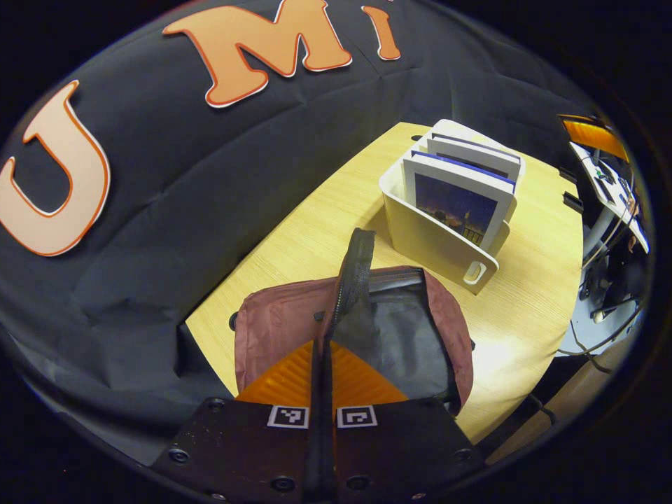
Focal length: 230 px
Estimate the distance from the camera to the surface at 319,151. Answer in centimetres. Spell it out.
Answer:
Fifty-five centimetres
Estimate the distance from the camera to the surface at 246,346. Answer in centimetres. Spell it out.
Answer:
Thirty-three centimetres
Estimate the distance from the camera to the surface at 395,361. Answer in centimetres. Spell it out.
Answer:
Thirty-two centimetres
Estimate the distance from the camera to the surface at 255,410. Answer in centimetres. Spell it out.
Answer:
Six centimetres
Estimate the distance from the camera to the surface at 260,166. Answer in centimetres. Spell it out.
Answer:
Forty-two centimetres
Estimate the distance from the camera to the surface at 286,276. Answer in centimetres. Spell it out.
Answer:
Fifty-two centimetres
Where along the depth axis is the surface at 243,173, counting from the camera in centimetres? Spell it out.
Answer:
Forty centimetres
